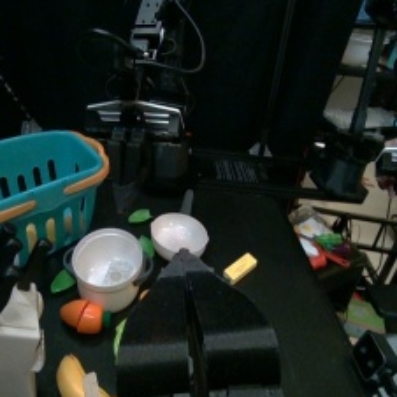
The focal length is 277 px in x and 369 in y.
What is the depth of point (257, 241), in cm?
60.0
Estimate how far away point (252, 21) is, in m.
0.776
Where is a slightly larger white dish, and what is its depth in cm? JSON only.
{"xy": [108, 264], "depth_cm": 48.1}
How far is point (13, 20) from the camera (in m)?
0.722
